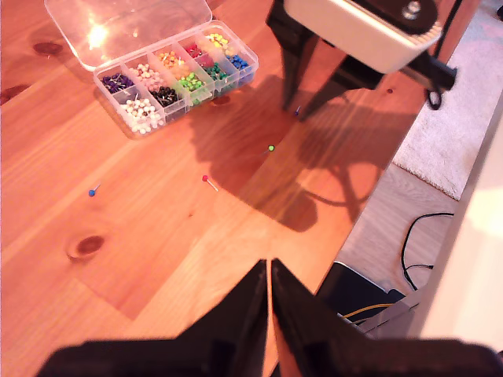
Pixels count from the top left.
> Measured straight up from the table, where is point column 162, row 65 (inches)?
0.6
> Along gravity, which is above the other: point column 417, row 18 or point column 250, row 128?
point column 417, row 18
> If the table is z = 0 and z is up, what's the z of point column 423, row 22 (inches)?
6.1
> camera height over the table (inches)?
9.4
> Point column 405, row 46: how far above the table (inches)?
5.9
